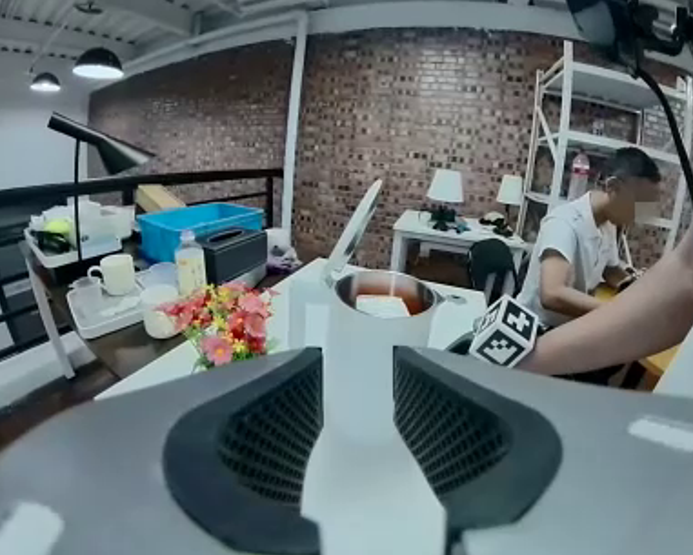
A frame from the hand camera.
Is the camera more than 2.1 ft away from the point at [222, 290]? Yes or no? No.
Is the camera more than 2.4 ft away from the point at [484, 261]? Yes or no? Yes.
Is the camera more than 0.14 ft away from the point at [453, 428]? Yes or no? Yes.
Is the camera more than 9 ft away from the point at [459, 46]? Yes or no? No.
